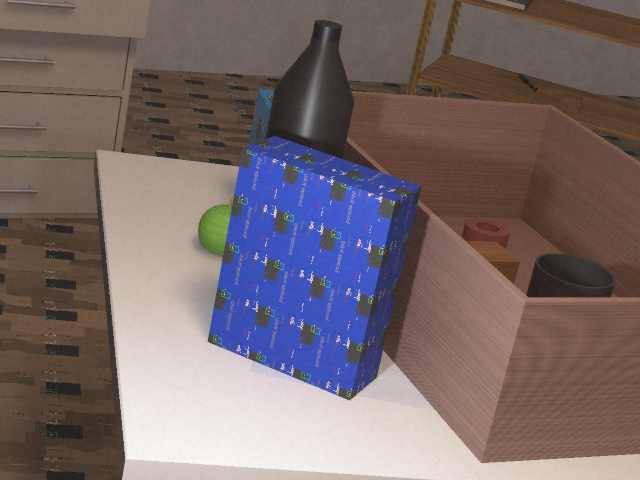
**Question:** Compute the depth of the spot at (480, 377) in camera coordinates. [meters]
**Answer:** Close to 1.30 metres.

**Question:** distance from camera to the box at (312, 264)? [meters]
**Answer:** It's about 1.34 metres away.

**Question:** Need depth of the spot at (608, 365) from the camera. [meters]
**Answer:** Close to 1.31 metres.

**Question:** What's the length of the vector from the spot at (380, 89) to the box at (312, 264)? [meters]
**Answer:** Around 3.64 metres.

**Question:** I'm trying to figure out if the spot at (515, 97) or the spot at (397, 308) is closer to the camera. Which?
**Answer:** the spot at (397, 308)

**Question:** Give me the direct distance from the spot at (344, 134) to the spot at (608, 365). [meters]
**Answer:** roughly 0.38 metres

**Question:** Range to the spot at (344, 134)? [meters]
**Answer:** Roughly 1.49 metres.

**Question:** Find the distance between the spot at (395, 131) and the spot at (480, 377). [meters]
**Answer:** Estimated: 0.58 metres.

